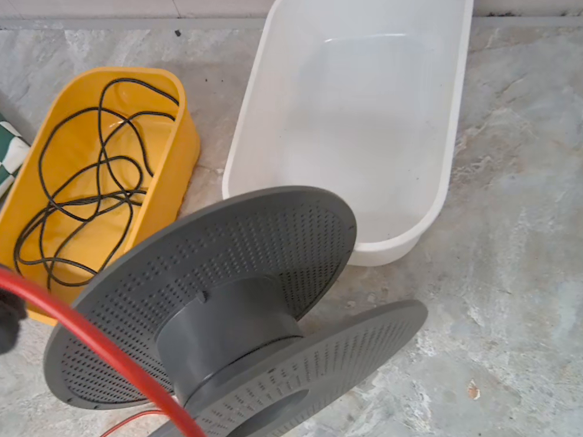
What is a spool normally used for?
A spool is normally used for winding and storing flexible material such as wire, thread or filament.
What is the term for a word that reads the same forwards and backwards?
A palindrome.
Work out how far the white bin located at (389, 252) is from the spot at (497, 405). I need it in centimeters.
approximately 12.2 centimetres
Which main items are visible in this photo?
A spool, two open containers, a black cord and a red cable or tube.
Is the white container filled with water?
No, the white container appears to be empty.
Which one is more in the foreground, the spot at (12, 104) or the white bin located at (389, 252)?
the white bin located at (389, 252)
